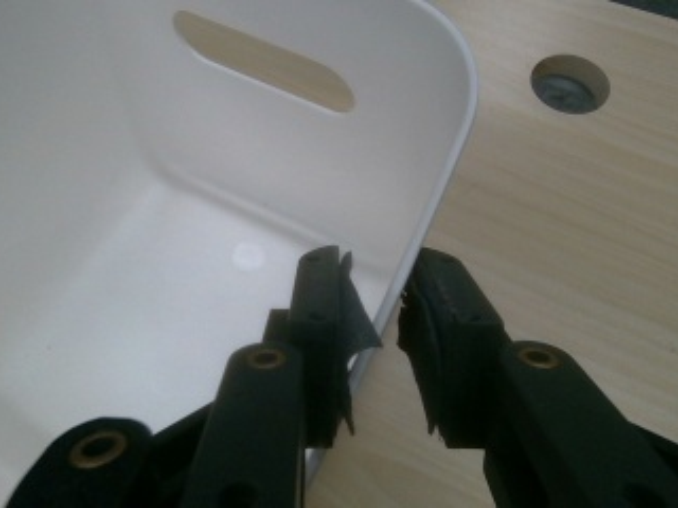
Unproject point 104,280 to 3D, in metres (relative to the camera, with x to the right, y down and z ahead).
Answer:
(-0.126, 0.014, 0.246)

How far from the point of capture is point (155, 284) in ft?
0.815

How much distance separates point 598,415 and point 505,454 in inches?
0.69

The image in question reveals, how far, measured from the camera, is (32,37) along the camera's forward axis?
190 mm

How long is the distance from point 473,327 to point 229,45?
30.8 cm

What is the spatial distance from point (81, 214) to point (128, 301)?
52 millimetres

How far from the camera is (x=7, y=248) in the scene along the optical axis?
21.6 centimetres

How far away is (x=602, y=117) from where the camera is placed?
0.938ft

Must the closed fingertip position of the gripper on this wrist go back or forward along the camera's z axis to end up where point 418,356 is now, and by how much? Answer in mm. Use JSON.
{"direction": "back", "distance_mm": 25}

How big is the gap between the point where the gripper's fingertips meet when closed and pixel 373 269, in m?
0.132

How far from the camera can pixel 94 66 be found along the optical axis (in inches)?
8.51

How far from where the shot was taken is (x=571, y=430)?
2.21 inches

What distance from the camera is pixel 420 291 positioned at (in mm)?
89

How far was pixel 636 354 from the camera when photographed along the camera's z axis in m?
0.231

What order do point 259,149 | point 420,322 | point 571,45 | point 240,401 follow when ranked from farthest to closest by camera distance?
point 571,45, point 259,149, point 420,322, point 240,401

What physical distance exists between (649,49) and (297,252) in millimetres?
269

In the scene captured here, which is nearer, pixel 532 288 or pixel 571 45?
pixel 532 288

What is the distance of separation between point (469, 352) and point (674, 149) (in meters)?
0.280

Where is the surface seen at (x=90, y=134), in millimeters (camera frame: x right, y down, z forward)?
(-125, -60, 229)

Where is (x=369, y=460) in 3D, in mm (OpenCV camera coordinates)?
(15, 98, 217)

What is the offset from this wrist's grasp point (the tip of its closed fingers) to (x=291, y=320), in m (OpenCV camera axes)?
(-0.015, 0.005, -0.036)

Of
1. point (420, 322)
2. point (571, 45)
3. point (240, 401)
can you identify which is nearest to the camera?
point (240, 401)

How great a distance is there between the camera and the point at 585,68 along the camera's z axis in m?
0.306

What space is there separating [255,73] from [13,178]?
0.540 ft

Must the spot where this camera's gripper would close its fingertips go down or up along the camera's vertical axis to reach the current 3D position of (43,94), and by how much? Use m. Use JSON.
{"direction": "up", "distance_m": 0.078}

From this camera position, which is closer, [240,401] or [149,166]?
[240,401]
